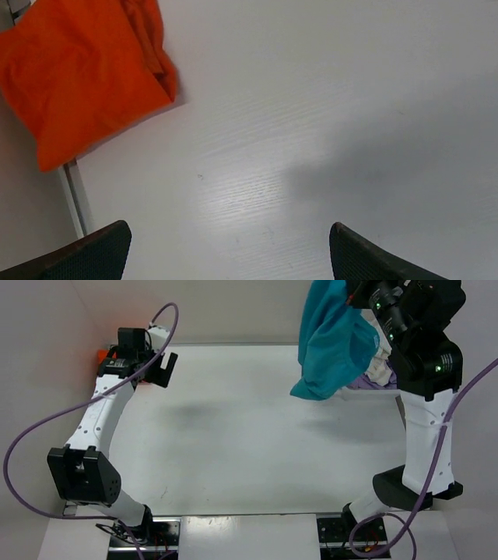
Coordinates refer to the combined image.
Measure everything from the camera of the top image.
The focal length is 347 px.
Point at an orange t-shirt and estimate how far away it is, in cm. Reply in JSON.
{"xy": [84, 62], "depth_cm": 36.9}
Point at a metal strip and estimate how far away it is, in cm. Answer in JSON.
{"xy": [78, 206], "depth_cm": 45.0}
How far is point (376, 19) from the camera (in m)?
0.33
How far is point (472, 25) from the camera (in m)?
0.31
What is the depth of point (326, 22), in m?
0.34
